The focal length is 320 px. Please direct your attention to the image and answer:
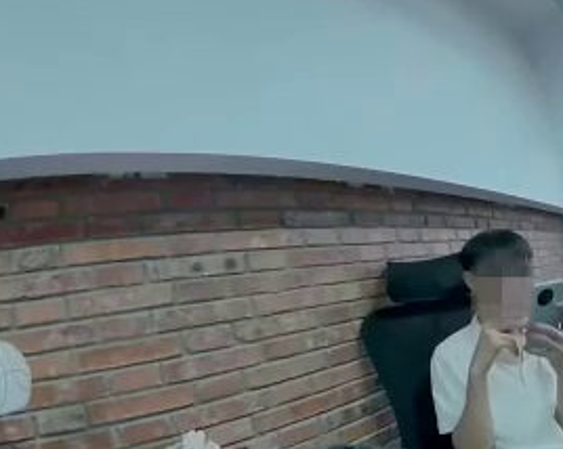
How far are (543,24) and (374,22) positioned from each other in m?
2.281

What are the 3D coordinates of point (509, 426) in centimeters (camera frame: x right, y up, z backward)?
(52.0, -46.0, -51.0)

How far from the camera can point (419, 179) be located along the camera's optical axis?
1.066 m

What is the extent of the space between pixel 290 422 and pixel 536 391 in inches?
25.82

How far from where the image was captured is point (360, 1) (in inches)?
49.38

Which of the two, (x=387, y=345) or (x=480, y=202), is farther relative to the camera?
(x=480, y=202)

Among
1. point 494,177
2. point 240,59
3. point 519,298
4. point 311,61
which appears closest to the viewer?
point 519,298

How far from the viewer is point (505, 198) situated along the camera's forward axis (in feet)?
4.456

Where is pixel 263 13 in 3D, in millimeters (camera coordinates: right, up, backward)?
(-78, 681, -986)

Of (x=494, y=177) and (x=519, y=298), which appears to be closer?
(x=519, y=298)

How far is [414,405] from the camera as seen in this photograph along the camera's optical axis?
0.751 metres

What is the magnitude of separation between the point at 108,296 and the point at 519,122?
2.255 meters

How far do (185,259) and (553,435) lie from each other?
0.993m

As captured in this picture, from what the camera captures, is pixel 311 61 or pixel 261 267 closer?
pixel 261 267

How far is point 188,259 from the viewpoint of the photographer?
801 mm

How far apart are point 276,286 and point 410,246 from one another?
1.853ft

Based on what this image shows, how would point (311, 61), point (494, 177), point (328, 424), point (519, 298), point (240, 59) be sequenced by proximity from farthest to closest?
point (494, 177), point (311, 61), point (240, 59), point (328, 424), point (519, 298)

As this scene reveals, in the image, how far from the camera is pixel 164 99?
2.496ft

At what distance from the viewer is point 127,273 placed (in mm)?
735

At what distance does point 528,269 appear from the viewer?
664 millimetres

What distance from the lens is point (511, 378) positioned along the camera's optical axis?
23.24 inches

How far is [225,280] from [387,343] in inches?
19.71

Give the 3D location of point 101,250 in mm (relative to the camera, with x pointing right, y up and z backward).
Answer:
(-424, -49, -731)
